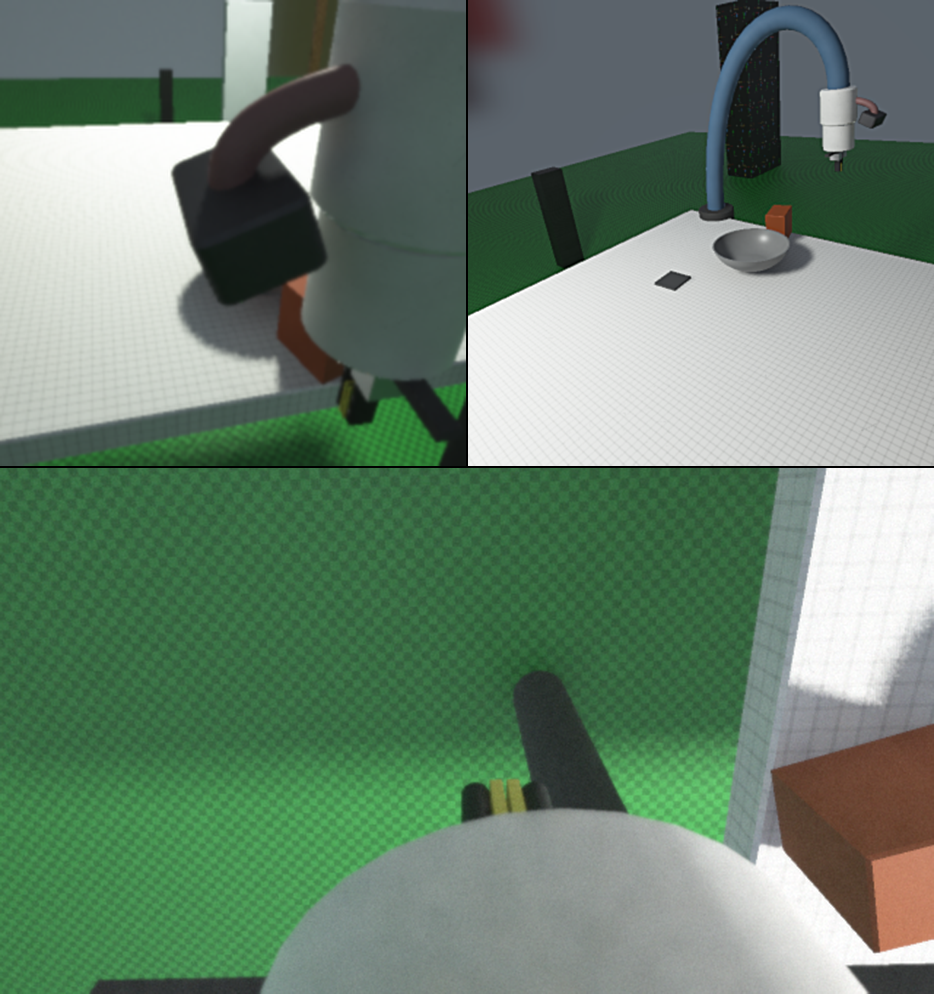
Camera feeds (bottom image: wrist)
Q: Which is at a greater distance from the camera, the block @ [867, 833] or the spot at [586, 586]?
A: the spot at [586, 586]
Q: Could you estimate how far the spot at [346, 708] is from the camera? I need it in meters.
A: 1.005m
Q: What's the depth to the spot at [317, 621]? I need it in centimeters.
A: 94.9cm
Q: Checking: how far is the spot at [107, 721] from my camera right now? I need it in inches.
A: 39.9in
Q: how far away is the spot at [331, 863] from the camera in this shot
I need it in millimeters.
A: 1122mm
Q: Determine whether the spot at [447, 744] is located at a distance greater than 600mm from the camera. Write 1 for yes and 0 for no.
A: 1
